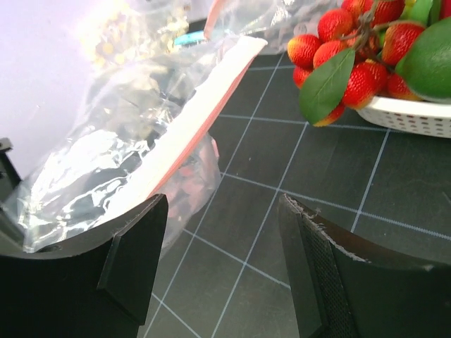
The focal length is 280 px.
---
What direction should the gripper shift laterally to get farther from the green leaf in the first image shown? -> Left.
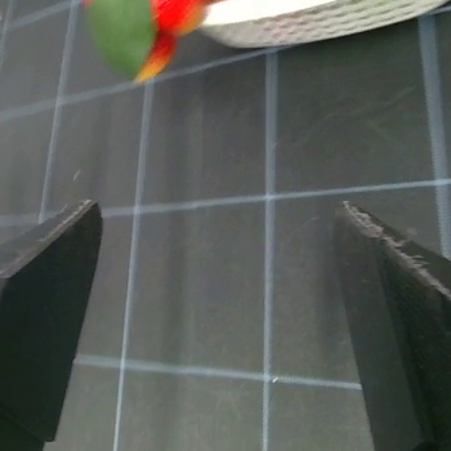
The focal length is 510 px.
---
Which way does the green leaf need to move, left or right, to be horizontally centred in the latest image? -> Right.
